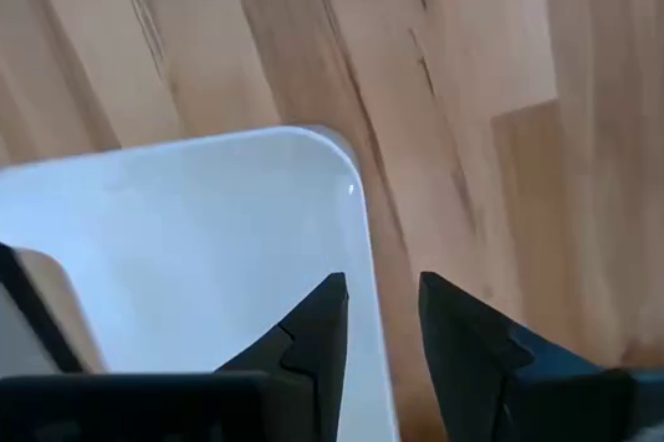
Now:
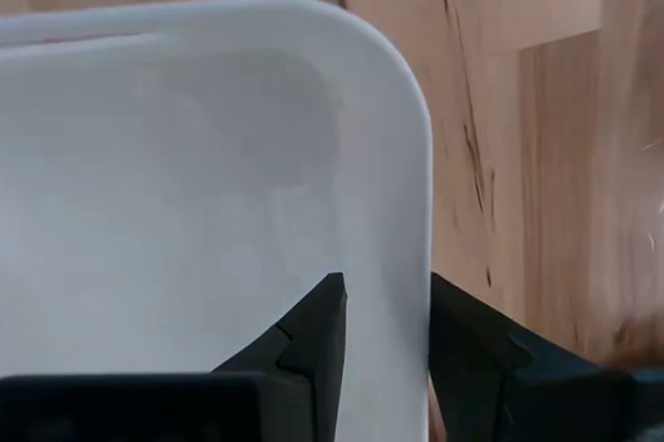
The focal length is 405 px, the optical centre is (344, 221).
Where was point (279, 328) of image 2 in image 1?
on the gripper
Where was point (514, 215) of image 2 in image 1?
[504, 241]
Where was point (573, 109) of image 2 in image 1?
[545, 158]
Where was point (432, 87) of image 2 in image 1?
[426, 147]
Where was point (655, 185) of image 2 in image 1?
[634, 217]
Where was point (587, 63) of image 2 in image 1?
[551, 124]
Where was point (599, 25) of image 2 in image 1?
[557, 94]
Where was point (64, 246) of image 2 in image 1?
[183, 255]
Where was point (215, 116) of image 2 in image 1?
[277, 171]
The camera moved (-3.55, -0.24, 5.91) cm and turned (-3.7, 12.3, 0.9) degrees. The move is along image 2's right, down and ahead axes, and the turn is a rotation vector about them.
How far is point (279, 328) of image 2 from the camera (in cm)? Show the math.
Match in image 1: it moves with the camera, so can't triangulate
Depth: about 7.2 cm
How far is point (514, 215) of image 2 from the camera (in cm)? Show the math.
Match in image 1: (504, 241)
Lens distortion: small
Corrected for the turn = (504, 241) rotated by (3.7, -12.3, -0.9) degrees = (410, 213)
Parallax in x = 410 - 514 = -104 px
Pixels from centre = 410 - 344 = 66 px
Depth = (focal length * move right - pixels from centre * move ahead) / parallax = (405 * (-3.55) - 66 * 5.91) / (-104) = (-1437.75 - 390.06) / (-104) = -1827.81 / (-104) = 17.6 cm
